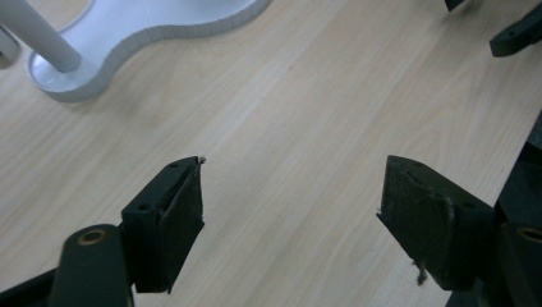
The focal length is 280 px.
**Question:** Guess how far the spot at (322, 218) is from the lens.
(A) 36.8cm
(B) 5.6cm
(C) 19.7cm
(D) 10.5cm
**Answer:** C

**Question:** Could you work out the distance between the spot at (118, 30) and the spot at (418, 91)?
(A) 25.0cm
(B) 11.8cm
(C) 112.9cm
(D) 53.1cm
**Answer:** A

**Question:** Could you estimate how far the spot at (403, 54) is from the camera?
(A) 111.8cm
(B) 67.0cm
(C) 40.1cm
(D) 24.0cm
**Answer:** D

**Question:** What's the camera's distance to the spot at (118, 30)?
(A) 22.0cm
(B) 11.5cm
**Answer:** A

**Question:** What's the camera's distance to the spot at (352, 289)?
(A) 18.4cm
(B) 11.9cm
(C) 5.0cm
(D) 7.7cm
**Answer:** A

